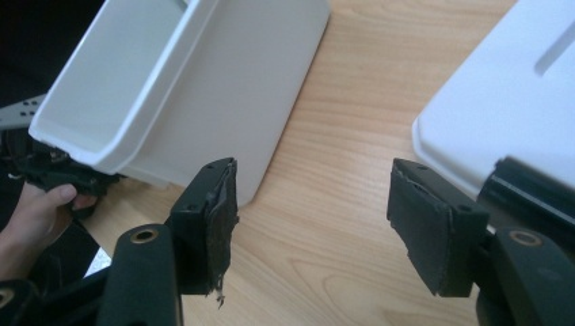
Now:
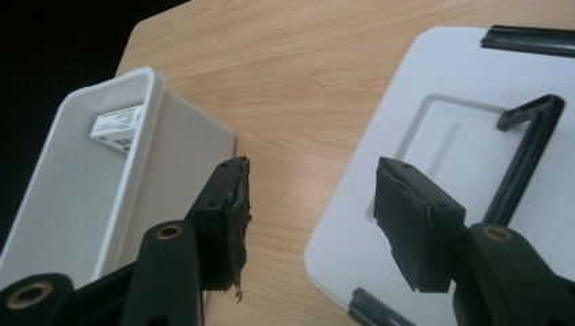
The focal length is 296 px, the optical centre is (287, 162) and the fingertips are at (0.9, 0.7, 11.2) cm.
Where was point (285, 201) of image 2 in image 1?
[387, 78]
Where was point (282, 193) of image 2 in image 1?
[384, 69]
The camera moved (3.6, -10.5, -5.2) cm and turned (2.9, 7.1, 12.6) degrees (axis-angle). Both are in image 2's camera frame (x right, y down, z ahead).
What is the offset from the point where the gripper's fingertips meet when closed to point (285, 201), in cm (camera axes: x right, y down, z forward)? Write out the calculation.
In image 1: (387, 78)
Lens distortion: small
Without the rotation = (387, 78) rotated by (-2.9, -7.1, -12.6) degrees = (329, 81)
Shift in y = 81 - 201 = -120 px
Pixels from centre = 81 - 162 = -81 px
Depth = (focal length · move down - pixels from centre · move ahead) / shift = (296 · (-10.5) - (-81) · (-5.2)) / (-120) = (-3108 - 421.2) / (-120) = -3529.2 / (-120) = 29.4 cm
Right of the camera = (x - centre x) · depth / focal length = (285 - 287) · 29.4 / 296 = -0.2 cm
Down from the camera = (y - centre y) · depth / focal length = (201 - 162) · 29.4 / 296 = 3.9 cm
Offset = (right, down, depth) - fingertips = (-0.2, 3.9, 29.4) - (0.9, 0.7, 11.2) = (-1.1, 3.2, 18.2) cm
Would closing now pinch that exact spot? no
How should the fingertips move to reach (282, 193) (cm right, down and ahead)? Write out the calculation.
In image 1: (384, 69)
Lens distortion: small
Without the rotation = (384, 69) rotated by (-2.9, -7.1, -12.6) degrees = (324, 73)
Shift in y = 73 - 193 = -120 px
Pixels from centre = 73 - 162 = -89 px
Depth = (focal length · move down - pixels from centre · move ahead) / shift = (296 · (-10.5) - (-89) · (-5.2)) / (-120) = (-3108 - 462.8) / (-120) = -3570.8 / (-120) = 29.8 cm
Right of the camera = (x - centre x) · depth / focal length = (282 - 287) · 29.8 / 296 = -0.5 cm
Down from the camera = (y - centre y) · depth / focal length = (193 - 162) · 29.8 / 296 = 3.1 cm
Offset = (right, down, depth) - fingertips = (-0.5, 3.1, 29.8) - (0.9, 0.7, 11.2) = (-1.4, 2.4, 18.6) cm
Would closing now pinch that exact spot? no
